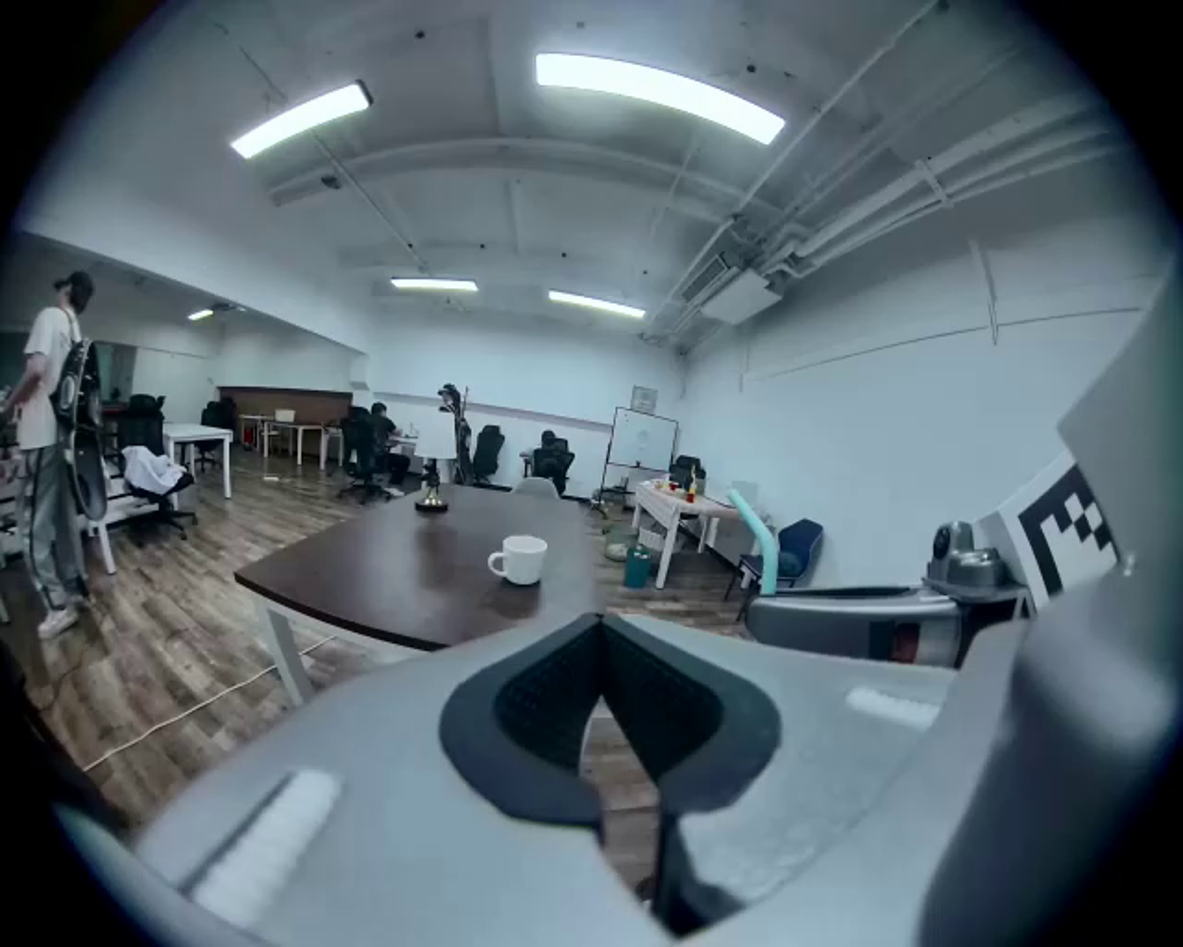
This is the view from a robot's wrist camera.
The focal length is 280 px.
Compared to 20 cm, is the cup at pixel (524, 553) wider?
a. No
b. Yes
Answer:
a
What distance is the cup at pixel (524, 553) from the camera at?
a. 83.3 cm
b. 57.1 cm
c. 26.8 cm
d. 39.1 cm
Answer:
b
